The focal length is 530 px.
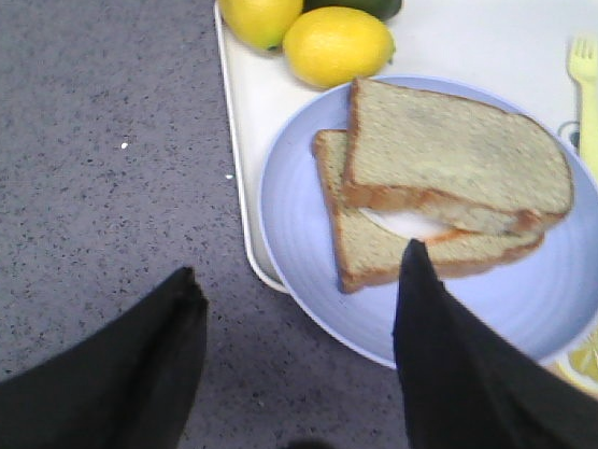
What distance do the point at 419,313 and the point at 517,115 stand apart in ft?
0.955

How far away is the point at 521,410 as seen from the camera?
0.237 feet

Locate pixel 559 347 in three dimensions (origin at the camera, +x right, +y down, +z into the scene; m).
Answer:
(0.142, 0.067, 0.292)

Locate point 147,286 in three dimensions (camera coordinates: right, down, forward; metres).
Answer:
(-0.092, 0.038, 0.329)

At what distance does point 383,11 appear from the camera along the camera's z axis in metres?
0.380

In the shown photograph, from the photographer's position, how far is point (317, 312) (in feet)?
0.971

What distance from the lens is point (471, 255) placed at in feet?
1.044

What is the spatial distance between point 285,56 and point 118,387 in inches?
14.50

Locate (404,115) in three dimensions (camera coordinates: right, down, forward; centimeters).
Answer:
(6.7, -6.9, 32.8)

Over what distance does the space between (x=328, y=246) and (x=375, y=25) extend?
0.534ft

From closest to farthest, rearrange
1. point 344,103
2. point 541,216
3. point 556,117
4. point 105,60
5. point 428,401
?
1. point 428,401
2. point 541,216
3. point 344,103
4. point 105,60
5. point 556,117

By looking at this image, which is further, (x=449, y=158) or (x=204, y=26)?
(x=204, y=26)

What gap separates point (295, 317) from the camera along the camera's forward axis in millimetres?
333

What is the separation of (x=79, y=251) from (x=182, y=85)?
0.142 m

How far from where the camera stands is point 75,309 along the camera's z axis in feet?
1.046

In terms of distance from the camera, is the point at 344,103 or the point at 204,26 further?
the point at 204,26

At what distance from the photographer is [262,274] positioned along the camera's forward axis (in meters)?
0.326

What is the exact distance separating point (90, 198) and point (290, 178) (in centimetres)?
13.1

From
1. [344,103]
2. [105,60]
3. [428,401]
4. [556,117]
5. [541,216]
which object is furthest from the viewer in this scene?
[556,117]

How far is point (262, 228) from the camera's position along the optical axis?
12.09 inches

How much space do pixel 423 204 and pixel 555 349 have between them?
0.348ft

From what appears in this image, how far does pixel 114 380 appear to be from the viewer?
7.6cm

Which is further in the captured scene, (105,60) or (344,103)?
(105,60)
